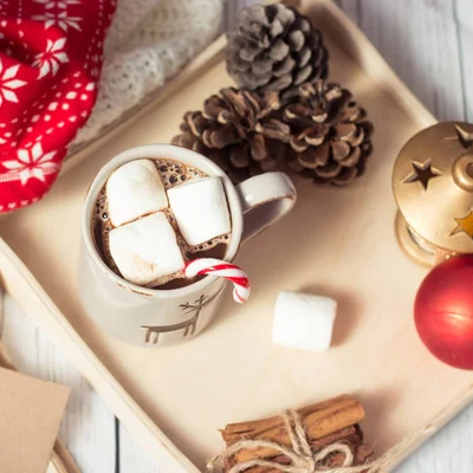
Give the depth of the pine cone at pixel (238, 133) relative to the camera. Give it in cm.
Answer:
71.7 centimetres.
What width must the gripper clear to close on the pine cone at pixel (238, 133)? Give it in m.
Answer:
0.063 metres.
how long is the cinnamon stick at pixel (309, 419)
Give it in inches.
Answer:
3.0 inches.
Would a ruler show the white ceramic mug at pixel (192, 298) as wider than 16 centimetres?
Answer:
No.
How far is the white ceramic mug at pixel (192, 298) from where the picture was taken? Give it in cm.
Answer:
63.5 centimetres.
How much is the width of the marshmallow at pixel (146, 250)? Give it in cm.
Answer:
3.8 centimetres.
